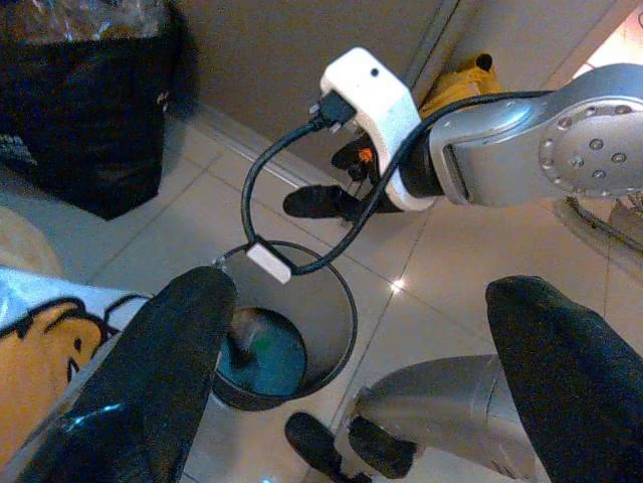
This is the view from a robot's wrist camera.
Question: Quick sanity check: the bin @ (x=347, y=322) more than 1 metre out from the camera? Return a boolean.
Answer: False

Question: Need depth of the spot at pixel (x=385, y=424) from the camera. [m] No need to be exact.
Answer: Its depth is about 0.46 metres.

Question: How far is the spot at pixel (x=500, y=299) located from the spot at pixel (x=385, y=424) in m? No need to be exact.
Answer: Around 0.41 metres.

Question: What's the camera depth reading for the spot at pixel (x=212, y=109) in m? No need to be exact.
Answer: The spot at pixel (x=212, y=109) sits about 1.04 metres away.

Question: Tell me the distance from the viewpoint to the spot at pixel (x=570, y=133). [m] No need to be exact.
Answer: Somewhere near 0.19 metres.

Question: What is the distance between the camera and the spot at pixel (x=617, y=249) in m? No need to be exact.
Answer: Looks like 1.25 metres.

